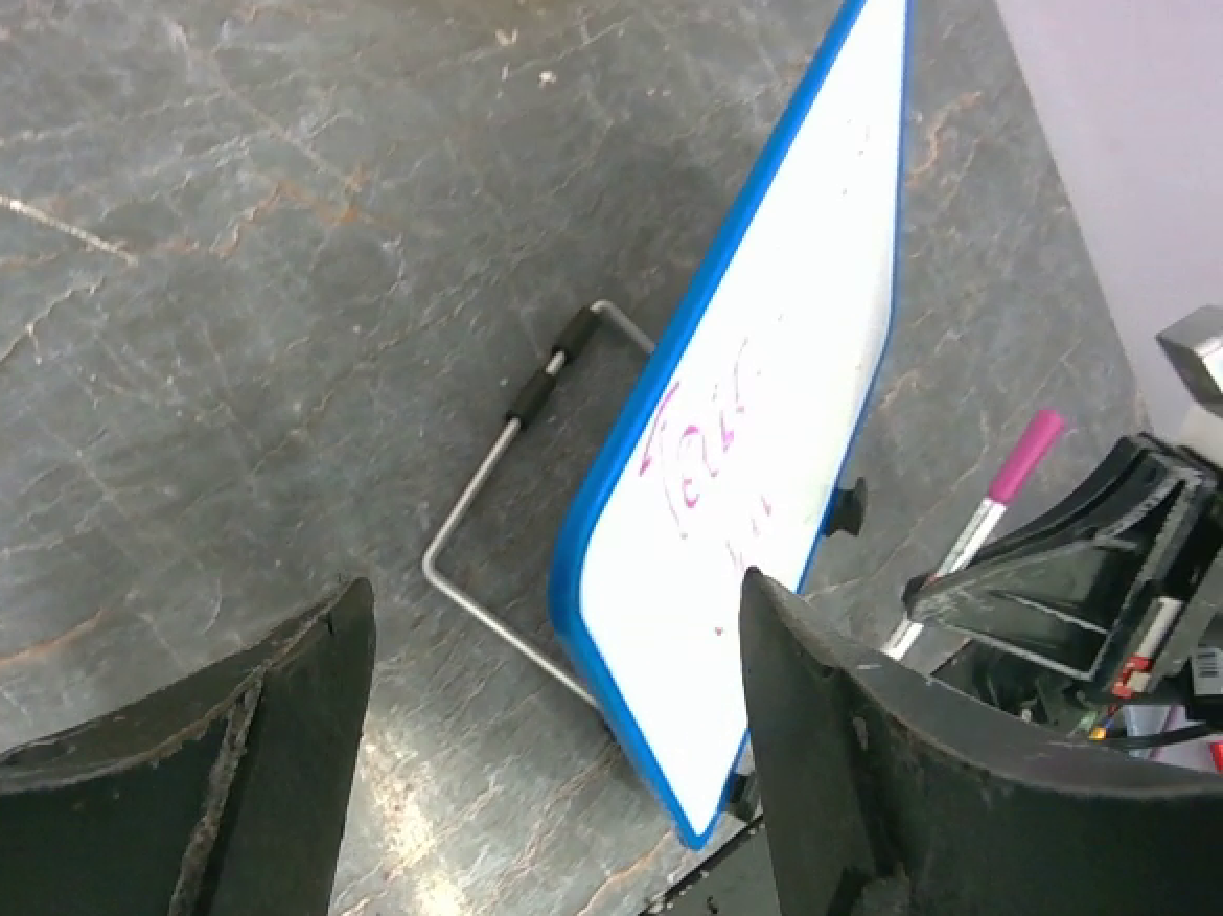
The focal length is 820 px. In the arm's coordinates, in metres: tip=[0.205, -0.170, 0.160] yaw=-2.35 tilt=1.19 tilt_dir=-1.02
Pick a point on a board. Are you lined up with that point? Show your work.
Board: pixel (709, 484)
Where the gripper would land if it went straight down: (323, 654)
Gap right in the image ≈ 0.072 m
Gap up in the image ≈ 0.041 m
Image right, in the arm's axes = (cos(yaw), sin(yaw)) = (cos(-2.35), sin(-2.35)) = (-0.703, -0.711)
Image up, in the arm's axes = (-sin(yaw), cos(yaw)) = (0.711, -0.703)
Move = gap right · image right + gap up · image up = 0.072 · (-0.703, -0.711) + 0.041 · (0.711, -0.703) = (-0.021, -0.080) m
New position = tip + move = (0.205, -0.170) + (-0.021, -0.080) = (0.184, -0.250) m
Distance to move = √((-0.021)² + (-0.080)²) = 0.083 m
Lined up (within 0.02 m)? 0.083 ≥ 0.02, so no
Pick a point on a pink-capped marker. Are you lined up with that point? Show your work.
Pink-capped marker: pixel (1040, 440)
Where the gripper would land if it went straight down: (323, 654)
Gap right in the image ≈ 0.276 m
Gap up in the image ≈ 0.093 m
Image right, in the arm's axes = (cos(yaw), sin(yaw)) = (cos(-2.35), sin(-2.35)) = (-0.703, -0.711)
Image up, in the arm's axes = (-sin(yaw), cos(yaw)) = (0.711, -0.703)
Move = gap right · image right + gap up · image up = 0.276 · (-0.703, -0.711) + 0.093 · (0.711, -0.703) = (-0.128, -0.262) m
New position = tip + move = (0.205, -0.170) + (-0.128, -0.262) = (0.077, -0.432) m
Distance to move = √((-0.128)² + (-0.262)²) = 0.292 m
Lined up (within 0.02 m)? 0.292 ≥ 0.02, so no
